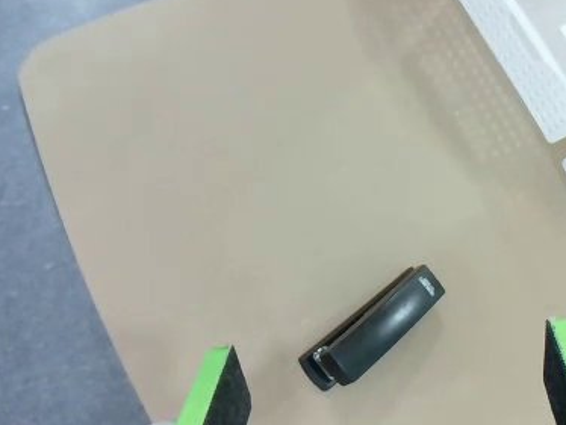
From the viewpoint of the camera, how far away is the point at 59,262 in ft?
4.122

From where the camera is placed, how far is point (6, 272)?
4.031ft

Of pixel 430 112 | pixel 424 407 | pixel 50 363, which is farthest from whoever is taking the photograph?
pixel 50 363

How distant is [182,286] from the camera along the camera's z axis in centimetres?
41.3

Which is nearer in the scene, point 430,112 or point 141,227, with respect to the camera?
point 141,227

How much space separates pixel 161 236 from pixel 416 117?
0.247 meters

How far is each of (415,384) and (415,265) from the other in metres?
0.099

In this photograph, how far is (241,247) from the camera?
1.403ft

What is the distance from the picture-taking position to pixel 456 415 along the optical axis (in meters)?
0.415

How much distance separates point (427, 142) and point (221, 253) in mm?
206

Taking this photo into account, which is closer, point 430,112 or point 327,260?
point 327,260

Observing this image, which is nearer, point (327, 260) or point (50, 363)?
point (327, 260)

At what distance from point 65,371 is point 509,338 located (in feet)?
3.494

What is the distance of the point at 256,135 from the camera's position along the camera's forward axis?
1.489ft

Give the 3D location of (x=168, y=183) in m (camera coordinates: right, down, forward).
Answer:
(-0.092, -0.022, 0.432)

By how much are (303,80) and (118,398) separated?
988 millimetres

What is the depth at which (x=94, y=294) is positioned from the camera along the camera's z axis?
15.82 inches

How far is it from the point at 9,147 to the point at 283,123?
112.2 centimetres

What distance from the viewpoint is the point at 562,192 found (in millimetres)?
485

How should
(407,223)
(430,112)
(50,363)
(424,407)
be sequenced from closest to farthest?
(424,407)
(407,223)
(430,112)
(50,363)

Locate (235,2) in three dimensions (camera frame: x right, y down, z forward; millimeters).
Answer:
(-48, -194, 484)

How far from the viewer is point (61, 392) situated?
1.173m

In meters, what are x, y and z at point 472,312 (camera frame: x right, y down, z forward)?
(0.159, 0.086, 0.440)
